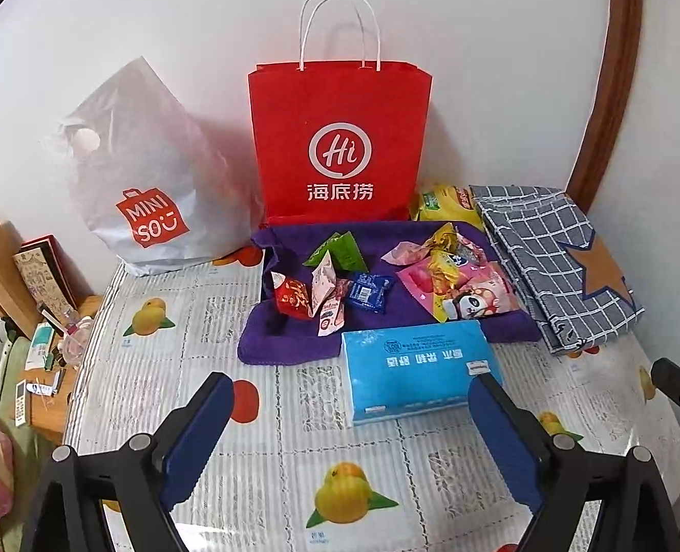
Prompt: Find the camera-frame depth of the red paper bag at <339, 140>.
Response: Depth: 39.1 centimeters.

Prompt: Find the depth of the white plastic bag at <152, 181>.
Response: Depth: 33.1 centimeters.

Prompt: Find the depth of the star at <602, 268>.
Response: Depth: 42.4 centimeters.

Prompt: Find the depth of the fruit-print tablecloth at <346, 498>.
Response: Depth: 24.2 centimeters.

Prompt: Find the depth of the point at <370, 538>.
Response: Depth: 21.1 centimeters.

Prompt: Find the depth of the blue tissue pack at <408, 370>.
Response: Depth: 28.1 centimeters.

